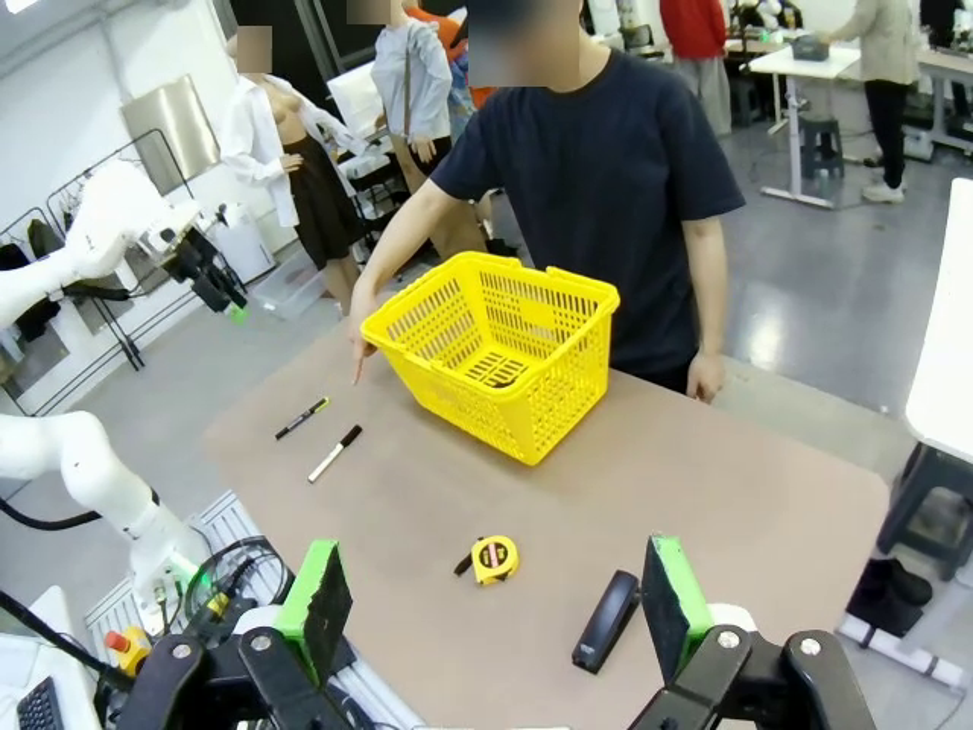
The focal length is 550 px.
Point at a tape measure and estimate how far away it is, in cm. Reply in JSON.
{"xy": [494, 561], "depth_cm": 67.9}
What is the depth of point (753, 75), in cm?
390.9
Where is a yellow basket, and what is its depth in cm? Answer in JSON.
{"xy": [497, 342], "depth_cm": 103.2}
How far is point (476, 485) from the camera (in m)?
0.809
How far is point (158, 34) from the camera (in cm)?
309.2
